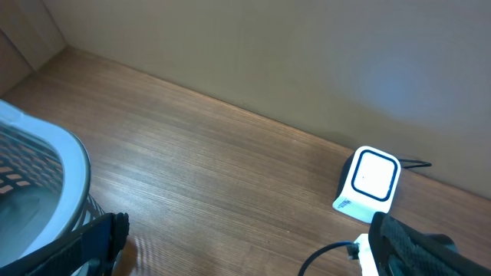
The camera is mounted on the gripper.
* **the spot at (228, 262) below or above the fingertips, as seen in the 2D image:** Below
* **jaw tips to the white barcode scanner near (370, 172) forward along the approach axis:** 31.9 cm
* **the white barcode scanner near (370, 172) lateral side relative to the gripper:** Right
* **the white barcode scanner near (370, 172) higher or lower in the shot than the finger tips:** Higher
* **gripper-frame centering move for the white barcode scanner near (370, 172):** Right by 23.5 cm, down by 19.0 cm
